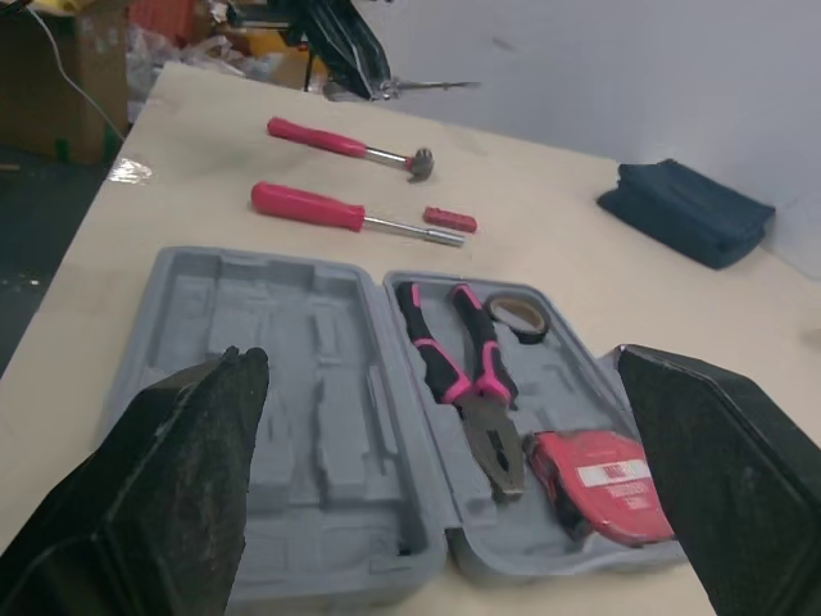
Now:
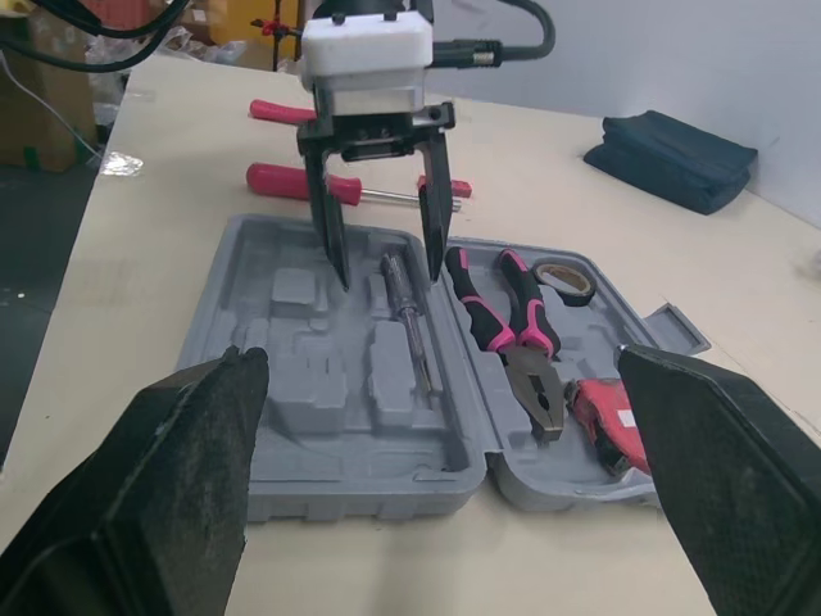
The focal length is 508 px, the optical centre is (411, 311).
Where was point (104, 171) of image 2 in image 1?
[112, 177]
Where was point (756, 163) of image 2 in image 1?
[772, 222]
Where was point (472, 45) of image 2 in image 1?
moved
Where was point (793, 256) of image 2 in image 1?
[801, 320]
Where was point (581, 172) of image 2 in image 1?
[593, 216]
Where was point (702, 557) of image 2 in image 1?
on the gripper
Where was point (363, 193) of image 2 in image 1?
[366, 220]
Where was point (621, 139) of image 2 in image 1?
[636, 186]
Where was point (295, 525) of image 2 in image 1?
hidden
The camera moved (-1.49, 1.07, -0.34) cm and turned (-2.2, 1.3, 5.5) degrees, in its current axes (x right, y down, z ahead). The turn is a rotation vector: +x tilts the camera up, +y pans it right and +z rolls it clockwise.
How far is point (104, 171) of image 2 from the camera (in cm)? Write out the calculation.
In image 1: (112, 177)
Lens distortion: small
Without the rotation = (112, 177) rotated by (2.2, -1.3, -5.5) degrees = (80, 185)
Shift in x = 80 − 104 = -24 px
Pixels from centre = 80 − 411 = -331 px
Depth = (focal length × move right − pixels from centre × move ahead) ÷ shift = (508 × (-1.49) − (-331) × (-0.34)) ÷ (-24) = (-756.92 − 112.54) ÷ (-24) = -869.46 ÷ (-24) = 36.2 cm
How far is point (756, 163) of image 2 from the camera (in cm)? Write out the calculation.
In image 1: (772, 222)
Lens distortion: small
Without the rotation = (772, 222) rotated by (2.2, -1.3, -5.5) degrees = (747, 170)
Shift in x = 747 − 756 = -9 px, too small to triangulate
Depth ≈ 72.5 cm
